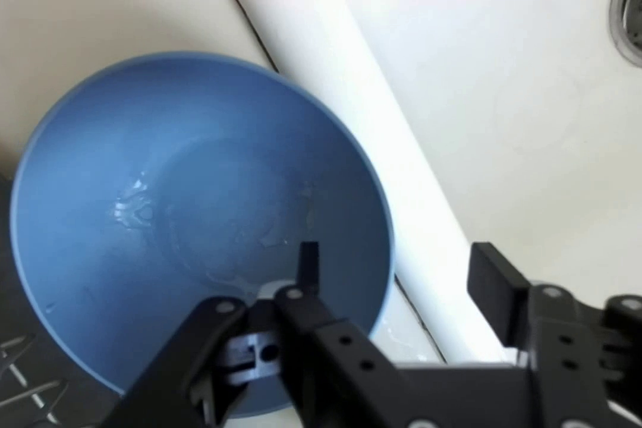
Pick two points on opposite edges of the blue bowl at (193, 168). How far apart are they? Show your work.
Physical size ≈ 16.3 cm
Edge pixels: (15, 254), (370, 164)
Size in the image = √((370 - 15)² + (254 - 164)²) = 366 px
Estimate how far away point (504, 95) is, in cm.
40.7
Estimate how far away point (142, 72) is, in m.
0.176
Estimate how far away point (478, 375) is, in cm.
9.3
